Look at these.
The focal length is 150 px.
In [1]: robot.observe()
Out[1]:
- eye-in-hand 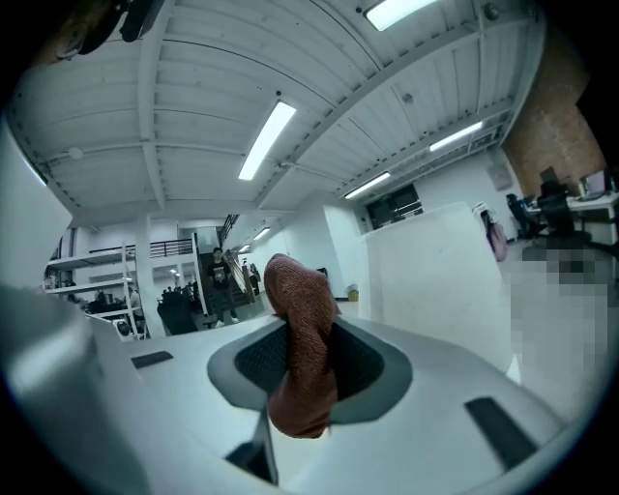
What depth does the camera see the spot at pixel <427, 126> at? 6 feet
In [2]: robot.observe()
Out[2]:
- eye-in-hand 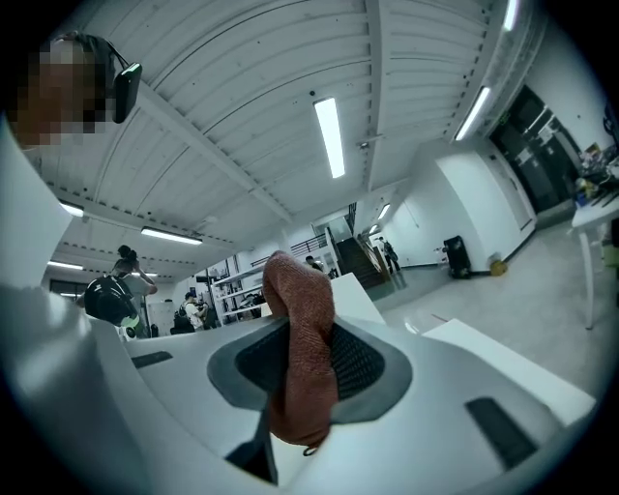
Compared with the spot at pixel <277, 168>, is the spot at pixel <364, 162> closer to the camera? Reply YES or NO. NO
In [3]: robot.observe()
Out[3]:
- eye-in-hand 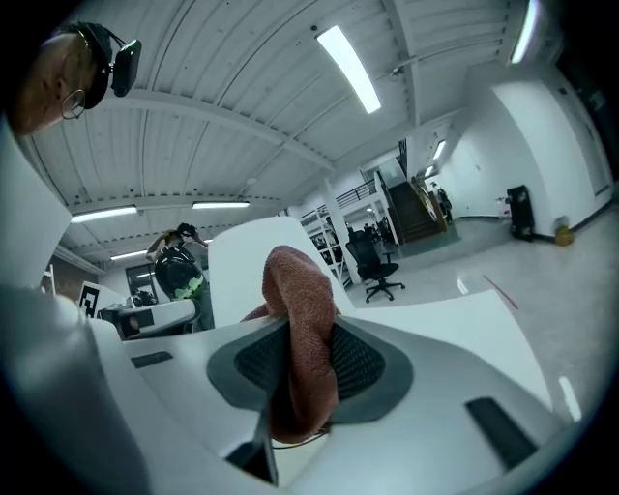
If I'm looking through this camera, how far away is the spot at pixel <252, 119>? 5 feet
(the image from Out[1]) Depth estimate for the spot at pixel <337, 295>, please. 11 feet
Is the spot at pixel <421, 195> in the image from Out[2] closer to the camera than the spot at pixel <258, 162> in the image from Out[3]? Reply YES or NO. NO
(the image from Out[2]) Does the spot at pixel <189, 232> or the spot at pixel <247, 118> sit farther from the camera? the spot at pixel <189, 232>
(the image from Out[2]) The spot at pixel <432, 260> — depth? 11 feet
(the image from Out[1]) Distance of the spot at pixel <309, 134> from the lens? 6 feet
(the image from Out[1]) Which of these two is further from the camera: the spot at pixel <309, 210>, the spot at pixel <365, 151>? the spot at pixel <309, 210>
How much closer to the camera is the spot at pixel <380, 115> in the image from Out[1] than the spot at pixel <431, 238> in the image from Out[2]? 5 feet
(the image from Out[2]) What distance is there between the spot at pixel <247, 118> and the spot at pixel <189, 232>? 9 feet
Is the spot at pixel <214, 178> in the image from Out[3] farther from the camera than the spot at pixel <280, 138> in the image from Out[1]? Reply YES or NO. YES
